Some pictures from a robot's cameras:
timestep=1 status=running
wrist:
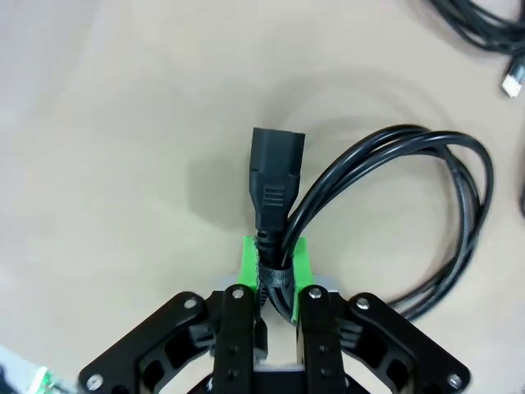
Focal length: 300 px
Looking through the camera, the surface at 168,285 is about 7 in away.
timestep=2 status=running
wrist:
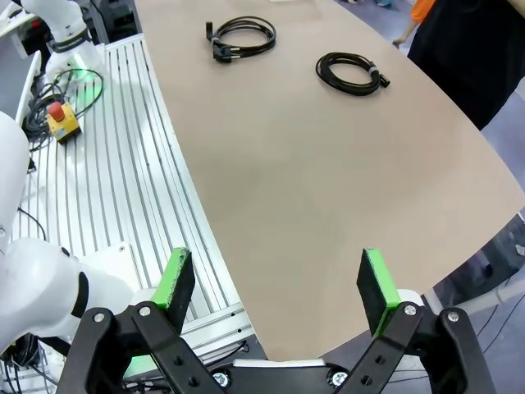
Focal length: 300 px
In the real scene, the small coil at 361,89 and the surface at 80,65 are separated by 32 in, point to point.
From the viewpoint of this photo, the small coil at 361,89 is 21 in away.
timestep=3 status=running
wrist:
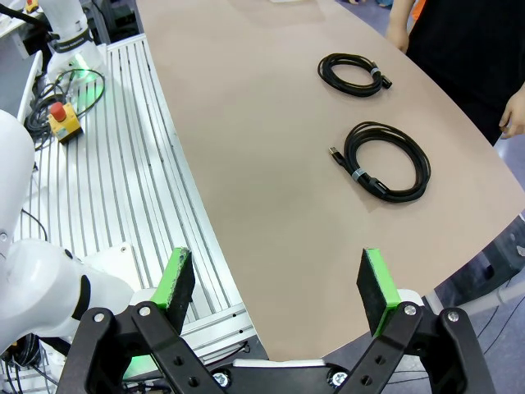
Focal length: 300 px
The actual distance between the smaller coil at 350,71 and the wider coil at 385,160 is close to 10 in.
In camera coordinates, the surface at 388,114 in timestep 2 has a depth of 20 in.
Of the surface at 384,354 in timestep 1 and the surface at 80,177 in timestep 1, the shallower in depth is the surface at 384,354 in timestep 1.
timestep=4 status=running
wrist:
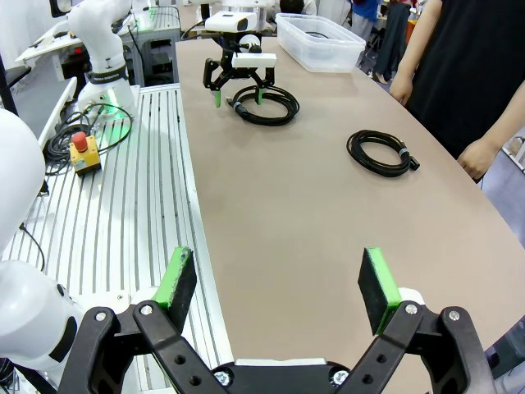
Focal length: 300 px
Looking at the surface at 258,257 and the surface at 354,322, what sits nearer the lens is the surface at 354,322.
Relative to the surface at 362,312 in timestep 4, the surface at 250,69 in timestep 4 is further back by 8 in.
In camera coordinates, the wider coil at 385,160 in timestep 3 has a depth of 18 in.
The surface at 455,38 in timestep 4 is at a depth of 24 in.
